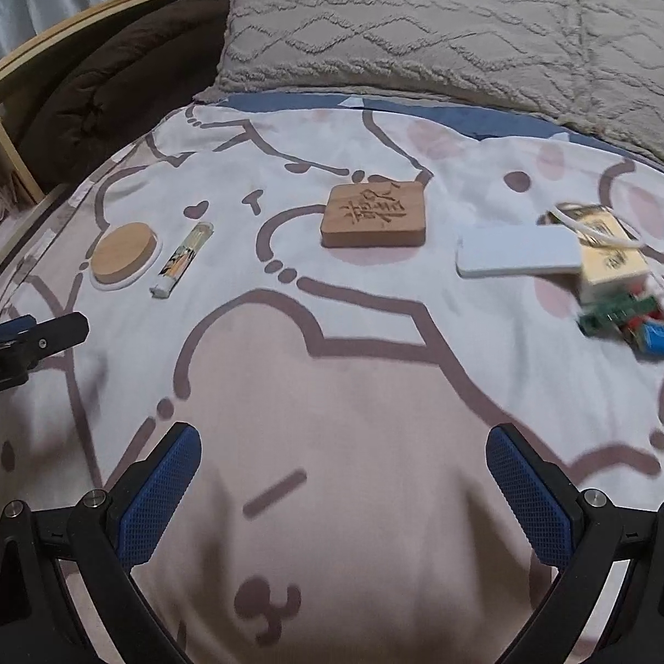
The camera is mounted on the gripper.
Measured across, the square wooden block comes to 7.4cm.
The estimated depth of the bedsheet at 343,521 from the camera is 13.3cm.
